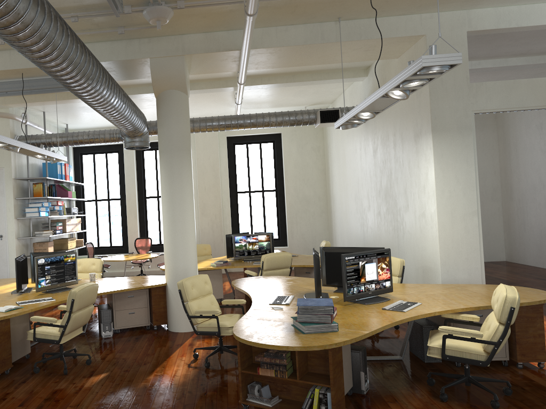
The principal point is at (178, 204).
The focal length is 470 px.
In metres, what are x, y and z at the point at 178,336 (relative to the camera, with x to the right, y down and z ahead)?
(0.01, 1.95, 6.95)

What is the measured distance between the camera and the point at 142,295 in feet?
24.4

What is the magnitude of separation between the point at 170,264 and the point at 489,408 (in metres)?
4.32

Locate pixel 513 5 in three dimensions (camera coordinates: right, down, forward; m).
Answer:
(4.60, -2.74, 6.50)

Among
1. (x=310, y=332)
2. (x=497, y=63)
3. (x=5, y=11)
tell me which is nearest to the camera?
(x=5, y=11)

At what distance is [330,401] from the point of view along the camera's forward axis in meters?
3.83

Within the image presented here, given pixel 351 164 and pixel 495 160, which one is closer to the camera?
pixel 351 164

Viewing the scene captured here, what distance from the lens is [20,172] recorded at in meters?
11.0

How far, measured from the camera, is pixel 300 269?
29.6ft

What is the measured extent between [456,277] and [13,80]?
24.1ft

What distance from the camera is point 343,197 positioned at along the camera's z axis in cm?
1169

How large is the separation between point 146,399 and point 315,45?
208 inches

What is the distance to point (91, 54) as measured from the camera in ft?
17.7

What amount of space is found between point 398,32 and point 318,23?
111cm

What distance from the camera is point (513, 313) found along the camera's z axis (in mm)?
3974

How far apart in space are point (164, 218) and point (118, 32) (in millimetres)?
2787

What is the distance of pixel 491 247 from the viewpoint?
13046mm

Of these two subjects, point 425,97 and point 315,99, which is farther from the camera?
point 315,99

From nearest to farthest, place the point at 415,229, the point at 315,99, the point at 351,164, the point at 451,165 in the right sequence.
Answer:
the point at 451,165 < the point at 415,229 < the point at 351,164 < the point at 315,99

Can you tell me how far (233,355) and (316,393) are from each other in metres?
2.13

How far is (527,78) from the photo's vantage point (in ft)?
35.0

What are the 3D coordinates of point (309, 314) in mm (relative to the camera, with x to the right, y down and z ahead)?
(1146, 963, 4136)
